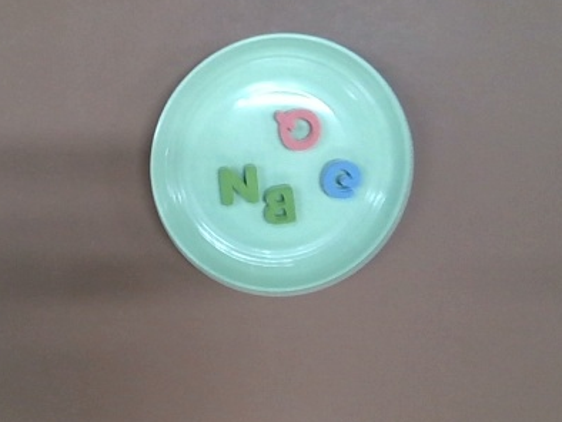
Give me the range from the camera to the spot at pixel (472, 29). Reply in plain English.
Measured from the camera, the spot at pixel (472, 29) is 17.3 in away.

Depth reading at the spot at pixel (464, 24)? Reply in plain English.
The distance between the camera and the spot at pixel (464, 24) comes out to 17.3 in.

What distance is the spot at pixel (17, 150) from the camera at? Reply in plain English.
Looking through the camera, the spot at pixel (17, 150) is about 16.4 in away.

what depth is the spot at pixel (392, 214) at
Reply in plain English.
The distance from the camera to the spot at pixel (392, 214) is 17.2 in.

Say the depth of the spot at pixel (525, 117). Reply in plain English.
The spot at pixel (525, 117) has a depth from the camera of 18.1 in.

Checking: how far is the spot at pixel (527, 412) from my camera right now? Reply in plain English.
The range from the camera to the spot at pixel (527, 412) is 20.4 in.

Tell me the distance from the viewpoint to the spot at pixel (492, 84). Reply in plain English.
Measured from the camera, the spot at pixel (492, 84) is 17.8 in away.

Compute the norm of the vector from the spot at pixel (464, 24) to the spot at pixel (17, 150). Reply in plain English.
In the real scene, the spot at pixel (464, 24) and the spot at pixel (17, 150) are separated by 14.0 in, point to point.

